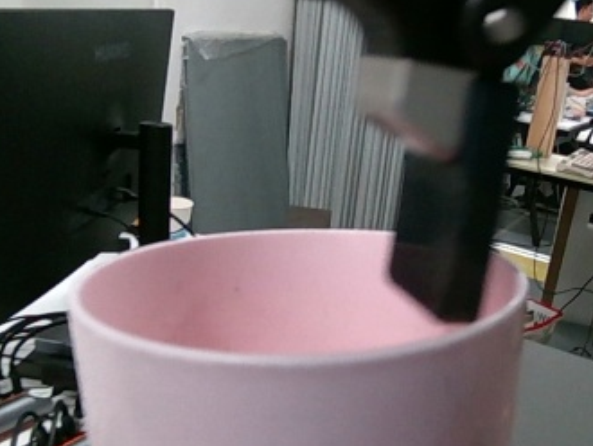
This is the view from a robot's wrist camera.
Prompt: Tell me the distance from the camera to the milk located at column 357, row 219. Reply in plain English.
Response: This photo doesn't show any milk.

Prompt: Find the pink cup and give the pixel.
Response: column 297, row 432

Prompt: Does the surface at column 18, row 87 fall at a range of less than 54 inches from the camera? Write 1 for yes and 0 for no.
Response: 1

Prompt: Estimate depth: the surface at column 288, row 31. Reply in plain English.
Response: 101.9 inches or so.

